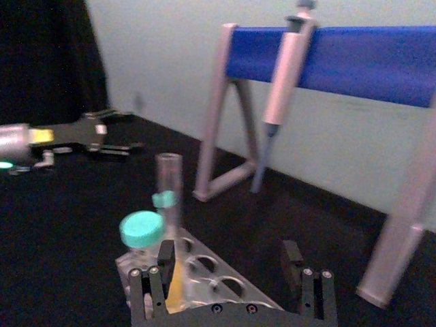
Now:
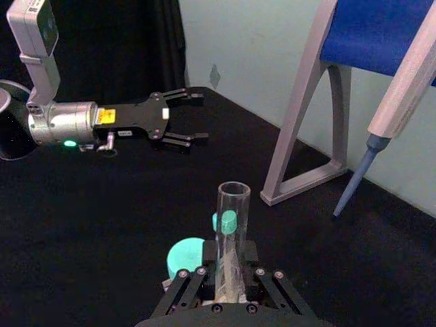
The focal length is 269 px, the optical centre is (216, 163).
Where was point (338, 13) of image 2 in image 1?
[232, 42]
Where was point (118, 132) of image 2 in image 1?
[54, 149]
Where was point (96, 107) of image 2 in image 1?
[30, 128]
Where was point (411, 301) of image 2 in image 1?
[315, 246]
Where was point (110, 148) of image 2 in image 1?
[47, 163]
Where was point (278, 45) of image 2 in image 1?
[193, 71]
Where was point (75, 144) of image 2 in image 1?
[10, 165]
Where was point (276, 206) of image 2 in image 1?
[208, 201]
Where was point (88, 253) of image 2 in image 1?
[33, 269]
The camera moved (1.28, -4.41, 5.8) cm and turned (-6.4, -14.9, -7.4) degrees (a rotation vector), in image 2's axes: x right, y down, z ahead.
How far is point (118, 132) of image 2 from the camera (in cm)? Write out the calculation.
In image 1: (54, 149)
Lens distortion: small
Without the rotation = (54, 149) rotated by (6.4, 14.9, 7.4) degrees = (141, 107)
Parallax in y = 107 - 132 = -25 px
Pixels from centre = 107 - 163 = -56 px
Depth = (focal length * move down - pixels from centre * move ahead) / parallax = (269 * (-4.41) - (-56) * 5.8) / (-25) = (-1186.29 - (-324.8)) / (-25) = -861.49 / (-25) = 34.5 cm
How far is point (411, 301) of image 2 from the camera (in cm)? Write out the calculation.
In image 1: (315, 246)
Lens distortion: small
Without the rotation = (315, 246) rotated by (6.4, 14.9, 7.4) degrees = (388, 241)
Parallax in y = 241 - 301 = -60 px
Pixels from centre = 241 - 163 = 78 px
Depth = (focal length * move down - pixels from centre * move ahead) / parallax = (269 * (-4.41) - 78 * 5.8) / (-60) = (-1186.29 - 452.4) / (-60) = -1638.69 / (-60) = 27.3 cm
